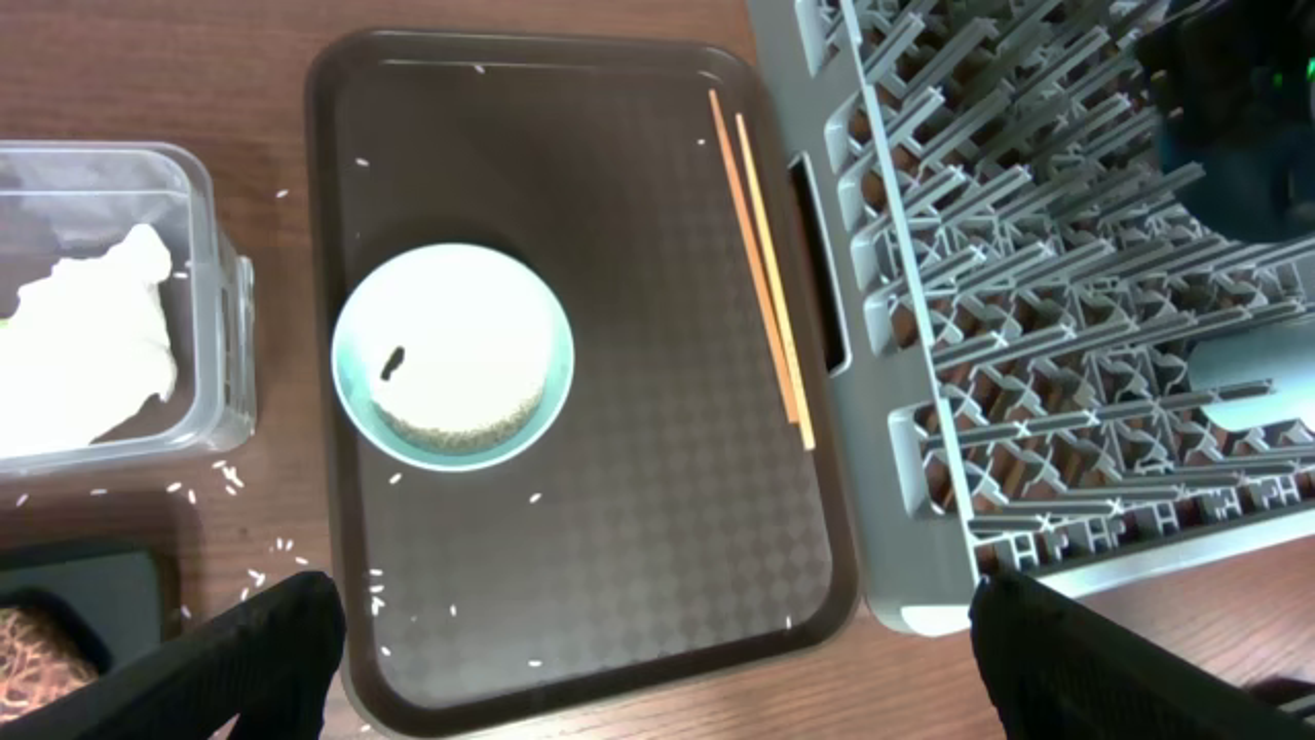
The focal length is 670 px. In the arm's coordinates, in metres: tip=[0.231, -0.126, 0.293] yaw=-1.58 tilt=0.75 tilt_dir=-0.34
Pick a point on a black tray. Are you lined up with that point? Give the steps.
Black tray: pixel (668, 574)
Going straight down, the gripper lands at: (506, 552)
Error right in the picture: about 0.095 m
Error up in the picture: about -0.012 m
Picture right, in the arm's axes = (cos(yaw), sin(yaw)) = (cos(-1.58), sin(-1.58)) = (-0.009, -1.000)
Picture up, in the arm's axes = (-sin(yaw), cos(yaw)) = (1.000, -0.009)
Move = error right * picture right + error up * picture up = 0.095 * (-0.009, -1.000) + (-0.012) * (1.000, -0.009) = (-0.013, -0.095) m
Target = tip + move = (0.231, -0.126) + (-0.013, -0.095) = (0.218, -0.221) m
Length of the move = sqrt((-0.013)^2 + (-0.095)^2) = 0.096 m
Lined up (within 0.02 m)? 0.096 >= 0.02, so no
